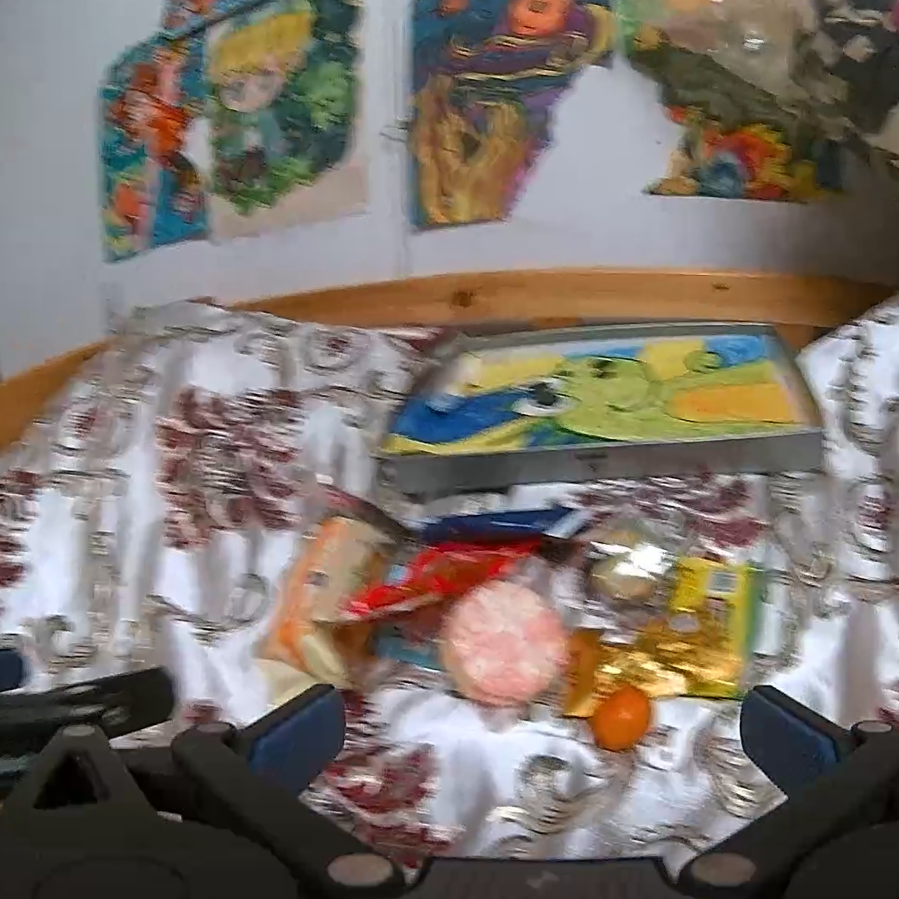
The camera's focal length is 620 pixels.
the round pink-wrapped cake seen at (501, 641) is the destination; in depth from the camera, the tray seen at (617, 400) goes closer
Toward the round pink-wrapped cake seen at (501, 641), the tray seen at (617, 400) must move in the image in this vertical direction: down.
